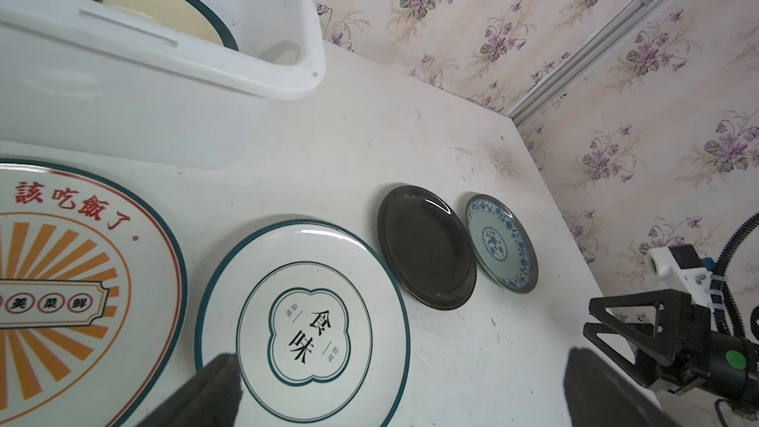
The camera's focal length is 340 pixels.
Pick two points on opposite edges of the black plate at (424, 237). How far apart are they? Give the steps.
Physical span: about 14.9 cm
Edges: (388, 193), (465, 302)
Span in pixels = sqrt((465 - 388)^2 + (302 - 193)^2) = 133 px
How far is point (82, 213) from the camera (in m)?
0.227
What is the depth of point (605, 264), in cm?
72.9
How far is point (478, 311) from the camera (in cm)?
41.9
